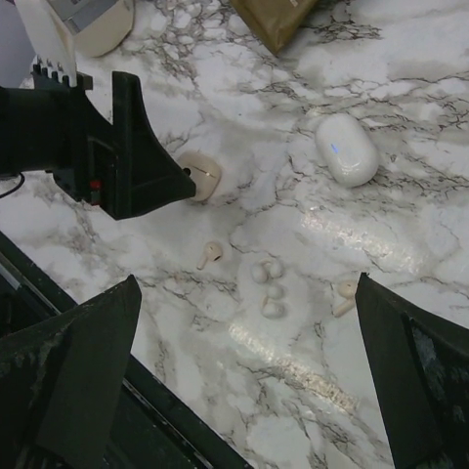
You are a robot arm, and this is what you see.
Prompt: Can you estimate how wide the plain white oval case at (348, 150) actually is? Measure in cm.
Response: 3.8 centimetres

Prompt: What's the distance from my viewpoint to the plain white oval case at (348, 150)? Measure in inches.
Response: 12.0 inches

